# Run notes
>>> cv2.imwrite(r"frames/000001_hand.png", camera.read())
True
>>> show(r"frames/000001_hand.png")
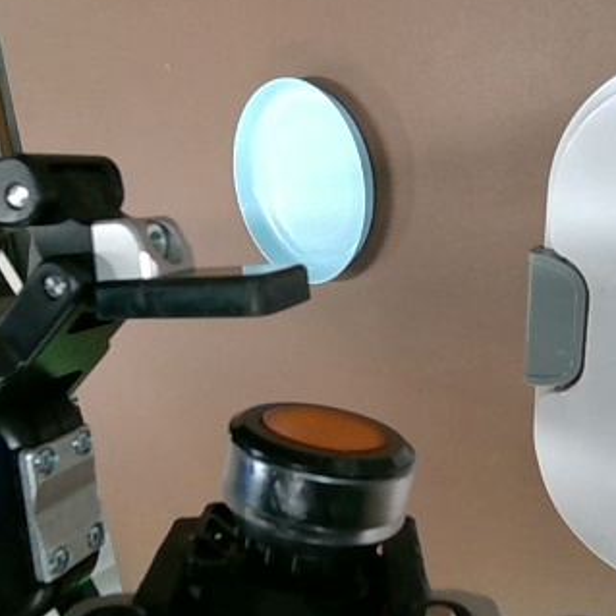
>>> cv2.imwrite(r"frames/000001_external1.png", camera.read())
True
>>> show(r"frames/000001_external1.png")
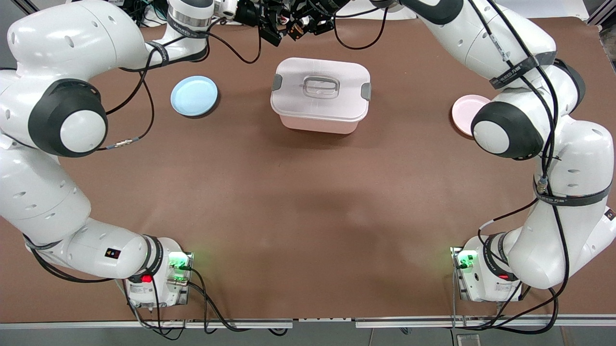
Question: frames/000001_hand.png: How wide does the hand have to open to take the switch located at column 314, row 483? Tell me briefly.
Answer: About 1.3in, judging by the image.

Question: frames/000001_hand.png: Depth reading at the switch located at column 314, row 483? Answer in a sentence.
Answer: The camera is 4.9in from the switch located at column 314, row 483.

